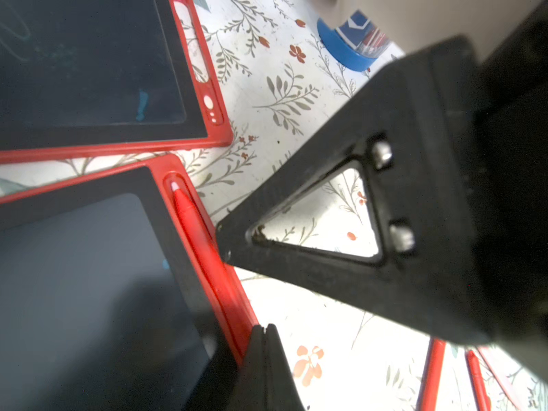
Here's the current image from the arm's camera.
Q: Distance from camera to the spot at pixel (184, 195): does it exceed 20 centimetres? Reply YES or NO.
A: NO
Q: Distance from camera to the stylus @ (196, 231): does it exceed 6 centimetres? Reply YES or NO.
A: YES
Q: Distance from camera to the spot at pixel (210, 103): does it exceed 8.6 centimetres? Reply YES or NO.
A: YES
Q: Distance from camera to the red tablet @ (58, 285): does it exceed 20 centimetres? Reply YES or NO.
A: NO
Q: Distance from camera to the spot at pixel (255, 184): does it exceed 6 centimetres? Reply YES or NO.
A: YES
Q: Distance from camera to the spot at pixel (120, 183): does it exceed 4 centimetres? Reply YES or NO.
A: YES
